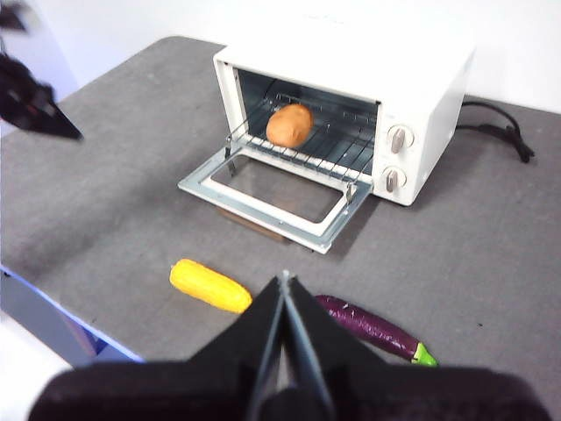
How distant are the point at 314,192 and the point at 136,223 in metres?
0.312

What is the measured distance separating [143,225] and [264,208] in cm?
21.9

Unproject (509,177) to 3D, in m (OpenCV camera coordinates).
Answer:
(0.384, -0.055, 0.688)

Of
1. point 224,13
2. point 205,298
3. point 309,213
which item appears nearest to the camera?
point 205,298

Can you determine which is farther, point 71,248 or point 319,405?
point 71,248

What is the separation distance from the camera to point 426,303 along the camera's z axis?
0.540 metres

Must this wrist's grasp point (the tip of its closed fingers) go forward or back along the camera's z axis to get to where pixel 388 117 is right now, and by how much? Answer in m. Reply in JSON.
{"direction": "forward", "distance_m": 0.398}

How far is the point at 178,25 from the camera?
3.655 ft

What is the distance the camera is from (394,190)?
615mm

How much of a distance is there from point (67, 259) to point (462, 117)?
2.572 feet

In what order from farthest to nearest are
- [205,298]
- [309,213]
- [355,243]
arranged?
[309,213] → [355,243] → [205,298]

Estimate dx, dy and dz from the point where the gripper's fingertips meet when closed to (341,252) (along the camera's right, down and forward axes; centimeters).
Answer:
(8.3, 4.1, 47.5)

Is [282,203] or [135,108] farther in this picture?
[135,108]

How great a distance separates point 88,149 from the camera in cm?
82.1

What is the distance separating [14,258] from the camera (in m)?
0.646

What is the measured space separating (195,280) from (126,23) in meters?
0.990

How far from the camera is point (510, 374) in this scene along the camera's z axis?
47.1 cm

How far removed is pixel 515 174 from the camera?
27.23 inches

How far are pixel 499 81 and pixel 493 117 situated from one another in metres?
0.081

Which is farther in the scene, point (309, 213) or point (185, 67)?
point (185, 67)

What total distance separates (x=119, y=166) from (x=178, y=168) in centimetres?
12.0

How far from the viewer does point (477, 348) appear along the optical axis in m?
0.494

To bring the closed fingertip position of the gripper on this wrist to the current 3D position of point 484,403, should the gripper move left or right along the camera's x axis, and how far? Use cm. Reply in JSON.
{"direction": "right", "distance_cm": 2.7}

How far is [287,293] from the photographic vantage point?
11.4 centimetres

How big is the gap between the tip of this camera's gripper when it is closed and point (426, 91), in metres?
0.461

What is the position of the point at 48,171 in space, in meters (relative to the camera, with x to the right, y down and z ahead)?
(-0.470, -0.074, 0.782)

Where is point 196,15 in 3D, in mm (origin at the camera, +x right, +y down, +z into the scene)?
(-242, -518, 1060)
